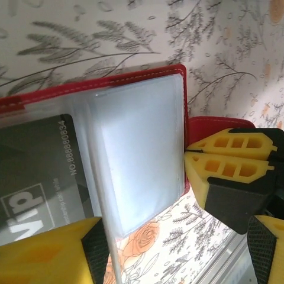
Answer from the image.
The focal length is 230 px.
Give the two-axis move, ignoring depth, that centers the gripper on the dark grey card marked VIP seen at (33,171). [mm] Return JSON. Count left and up as positive.
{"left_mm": 64, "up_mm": 16}
